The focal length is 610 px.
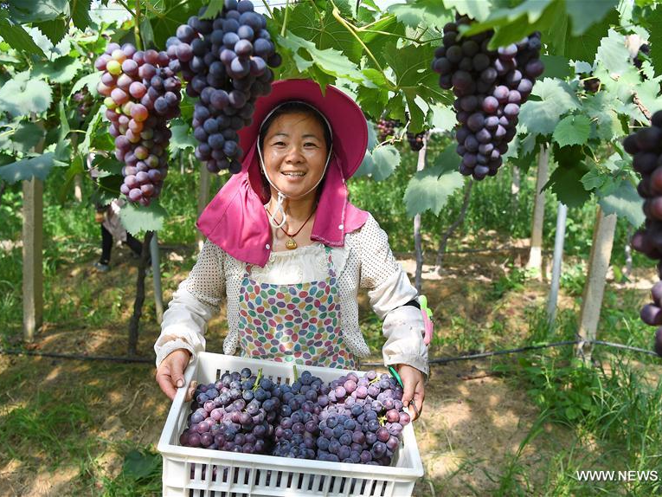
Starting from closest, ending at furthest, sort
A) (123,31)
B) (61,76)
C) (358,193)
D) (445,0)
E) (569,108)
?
(445,0)
(123,31)
(569,108)
(61,76)
(358,193)

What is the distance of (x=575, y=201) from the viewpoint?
2.17 meters

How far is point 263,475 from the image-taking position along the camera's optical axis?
4.12 ft

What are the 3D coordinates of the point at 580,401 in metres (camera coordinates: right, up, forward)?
(1.23, -0.75, 3.03)

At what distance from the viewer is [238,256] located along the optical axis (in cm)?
176

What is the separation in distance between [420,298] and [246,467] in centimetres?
79

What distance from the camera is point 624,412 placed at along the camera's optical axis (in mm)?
2811

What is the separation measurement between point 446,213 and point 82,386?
3694 millimetres

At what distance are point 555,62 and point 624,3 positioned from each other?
3.71 ft

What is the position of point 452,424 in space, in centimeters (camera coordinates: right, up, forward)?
(61, -88, 307)

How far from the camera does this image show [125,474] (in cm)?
257

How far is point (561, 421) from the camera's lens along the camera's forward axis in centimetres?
298

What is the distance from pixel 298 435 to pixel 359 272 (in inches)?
23.6

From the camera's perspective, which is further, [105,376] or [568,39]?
[105,376]

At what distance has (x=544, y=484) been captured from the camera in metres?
2.49

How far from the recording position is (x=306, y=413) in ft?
4.83

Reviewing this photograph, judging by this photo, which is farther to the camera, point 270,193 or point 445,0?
point 270,193

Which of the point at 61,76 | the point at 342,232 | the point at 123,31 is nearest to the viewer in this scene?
the point at 123,31

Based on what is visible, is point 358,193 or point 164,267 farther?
point 358,193

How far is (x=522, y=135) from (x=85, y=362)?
2689 mm

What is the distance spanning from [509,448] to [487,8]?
2.52m

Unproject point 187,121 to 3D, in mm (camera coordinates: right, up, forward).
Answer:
(-601, 530, 2539)

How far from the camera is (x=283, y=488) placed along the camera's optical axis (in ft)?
4.12
